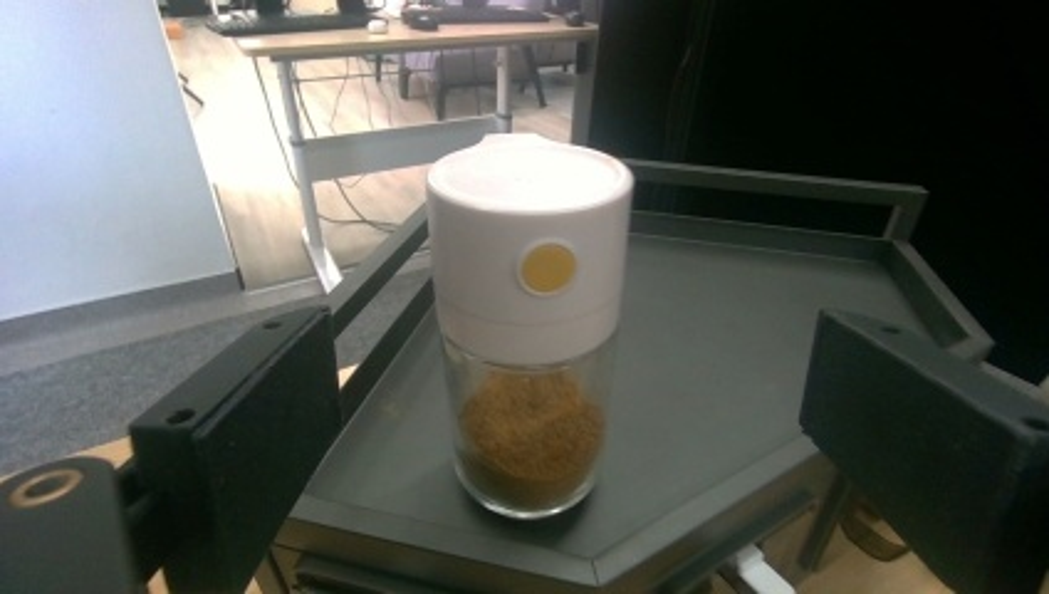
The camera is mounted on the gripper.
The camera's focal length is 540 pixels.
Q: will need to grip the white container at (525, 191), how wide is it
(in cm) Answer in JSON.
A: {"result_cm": 5.2}
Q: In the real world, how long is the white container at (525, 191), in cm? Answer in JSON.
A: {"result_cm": 13.4}
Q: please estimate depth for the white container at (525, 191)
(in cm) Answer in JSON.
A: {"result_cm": 14.2}
